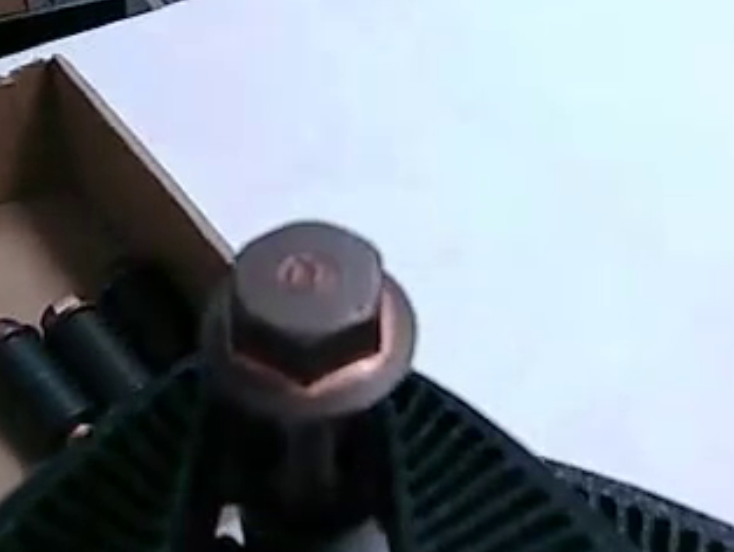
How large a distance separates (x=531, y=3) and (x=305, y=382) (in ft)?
1.14

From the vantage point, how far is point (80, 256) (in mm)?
327

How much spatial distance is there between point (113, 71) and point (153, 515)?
312 mm

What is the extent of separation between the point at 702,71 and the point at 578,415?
0.16m

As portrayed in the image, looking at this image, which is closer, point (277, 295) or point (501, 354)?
point (277, 295)

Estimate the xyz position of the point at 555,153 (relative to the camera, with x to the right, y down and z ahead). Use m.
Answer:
(0.066, -0.043, 0.370)

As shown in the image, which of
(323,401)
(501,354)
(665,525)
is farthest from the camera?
(501,354)

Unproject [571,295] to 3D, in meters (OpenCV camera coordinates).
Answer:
(0.063, 0.006, 0.332)

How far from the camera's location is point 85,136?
0.32 metres

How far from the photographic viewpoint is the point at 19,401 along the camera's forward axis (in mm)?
281

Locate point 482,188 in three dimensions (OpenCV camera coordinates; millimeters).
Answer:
(39, -30, 358)

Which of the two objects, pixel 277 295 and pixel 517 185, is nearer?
pixel 277 295

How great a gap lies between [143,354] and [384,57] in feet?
0.54

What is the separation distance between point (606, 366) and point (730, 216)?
7.9 cm

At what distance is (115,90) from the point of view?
378 millimetres

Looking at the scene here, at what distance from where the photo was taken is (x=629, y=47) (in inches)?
16.03

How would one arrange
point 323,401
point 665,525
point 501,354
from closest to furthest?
point 323,401 < point 665,525 < point 501,354

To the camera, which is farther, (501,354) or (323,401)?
(501,354)

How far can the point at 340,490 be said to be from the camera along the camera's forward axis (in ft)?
0.36

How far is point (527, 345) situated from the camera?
0.32 m

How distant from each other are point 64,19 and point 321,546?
0.79 m

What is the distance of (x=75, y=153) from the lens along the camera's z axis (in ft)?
1.09

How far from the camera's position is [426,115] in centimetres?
37.8
